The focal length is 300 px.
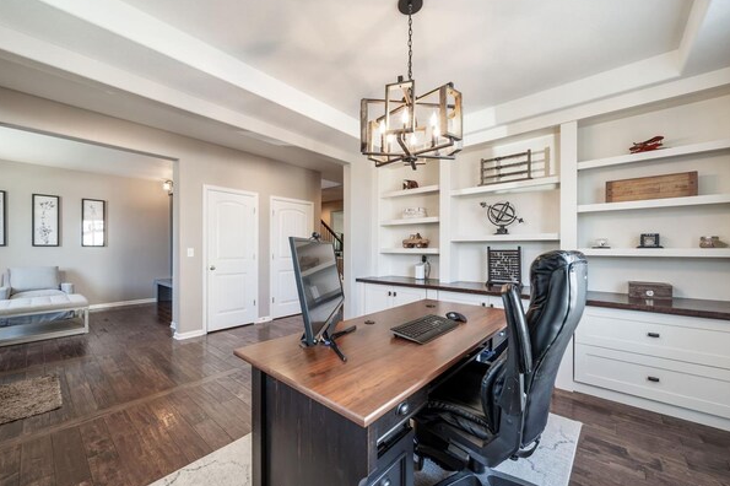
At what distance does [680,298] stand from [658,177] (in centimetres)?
101

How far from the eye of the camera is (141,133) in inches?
143

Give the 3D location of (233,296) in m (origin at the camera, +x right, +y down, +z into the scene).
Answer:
(-1.97, 0.80, 4.55)

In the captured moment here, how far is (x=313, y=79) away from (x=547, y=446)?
321 cm

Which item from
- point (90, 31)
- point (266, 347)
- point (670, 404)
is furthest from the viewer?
point (670, 404)

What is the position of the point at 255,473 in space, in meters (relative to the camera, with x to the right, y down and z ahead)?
(-0.45, 0.95, 1.25)

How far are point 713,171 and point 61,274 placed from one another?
8.79 metres

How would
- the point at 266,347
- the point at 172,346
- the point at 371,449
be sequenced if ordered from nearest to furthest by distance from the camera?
the point at 371,449, the point at 266,347, the point at 172,346

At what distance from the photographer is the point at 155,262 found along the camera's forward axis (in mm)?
6582

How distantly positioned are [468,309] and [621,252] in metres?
1.51

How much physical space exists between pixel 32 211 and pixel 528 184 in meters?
7.63

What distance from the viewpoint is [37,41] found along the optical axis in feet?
6.06

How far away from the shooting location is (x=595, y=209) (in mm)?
2658

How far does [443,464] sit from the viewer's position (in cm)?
164

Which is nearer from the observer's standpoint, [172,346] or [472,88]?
[472,88]

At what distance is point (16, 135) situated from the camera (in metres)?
3.95

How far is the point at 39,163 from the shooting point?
5217mm

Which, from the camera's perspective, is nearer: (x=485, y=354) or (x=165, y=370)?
(x=485, y=354)

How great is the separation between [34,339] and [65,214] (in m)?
2.71

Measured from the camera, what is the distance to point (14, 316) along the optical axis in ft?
12.1

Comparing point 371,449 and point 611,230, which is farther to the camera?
point 611,230

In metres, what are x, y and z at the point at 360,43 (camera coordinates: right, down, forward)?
(-0.03, -1.42, 2.16)

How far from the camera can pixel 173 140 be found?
3.92 m
